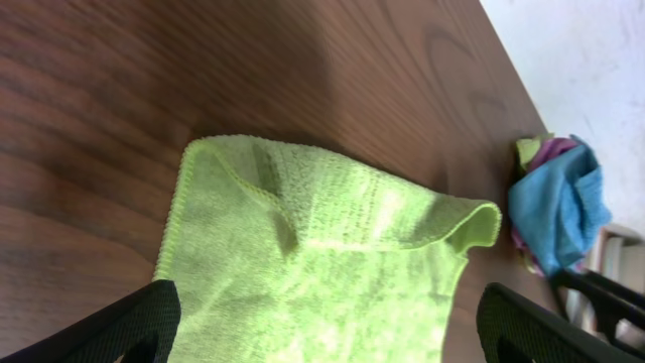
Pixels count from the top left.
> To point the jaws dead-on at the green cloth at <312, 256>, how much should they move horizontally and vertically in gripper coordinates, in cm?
Move 0.7 centimeters left and 6.6 centimeters down.
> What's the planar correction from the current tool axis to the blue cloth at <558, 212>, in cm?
Shift 30.4 centimeters right and 14.8 centimeters down.
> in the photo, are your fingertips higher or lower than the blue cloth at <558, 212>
The fingertips are lower in the photo.
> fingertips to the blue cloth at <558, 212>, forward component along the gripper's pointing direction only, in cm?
I'd say 29.2 centimeters.
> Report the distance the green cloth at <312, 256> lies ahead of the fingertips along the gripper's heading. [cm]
Close to 10.1 centimeters.
